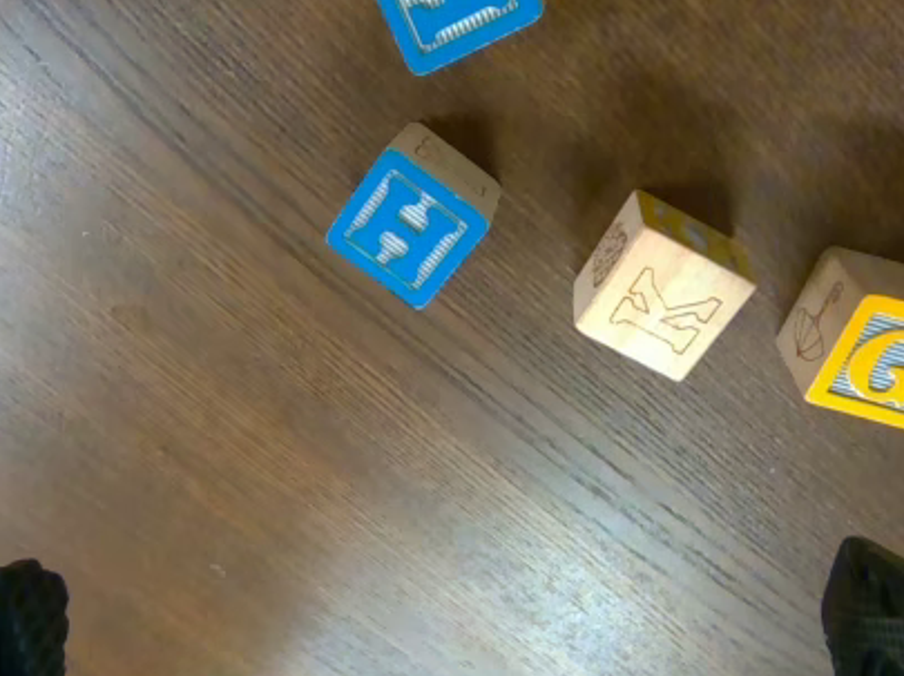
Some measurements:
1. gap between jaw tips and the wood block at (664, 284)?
10.2 centimeters
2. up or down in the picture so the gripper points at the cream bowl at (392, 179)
no cream bowl in view
